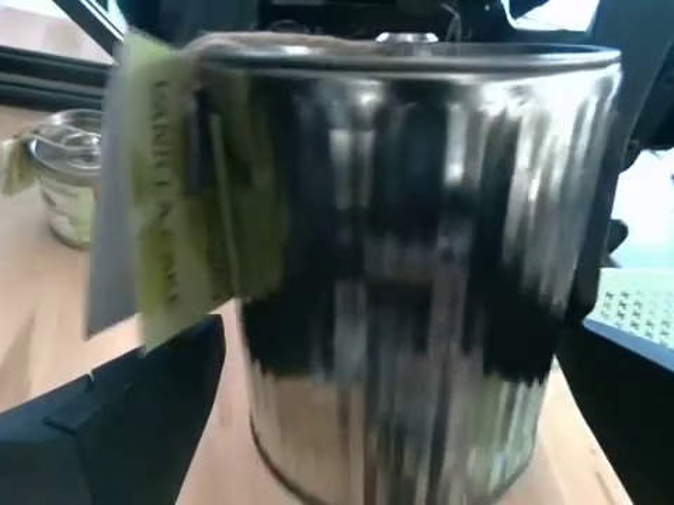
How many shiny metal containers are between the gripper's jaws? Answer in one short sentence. There is one shiny metal container between the jaws.
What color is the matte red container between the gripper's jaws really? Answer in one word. Silver
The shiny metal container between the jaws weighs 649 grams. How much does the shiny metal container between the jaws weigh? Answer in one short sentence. It weighs 649 grams.
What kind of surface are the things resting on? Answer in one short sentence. They are on a light wood-toned surface.
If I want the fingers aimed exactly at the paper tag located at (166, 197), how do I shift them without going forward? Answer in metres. 0.041 to the left, then 0.038 up
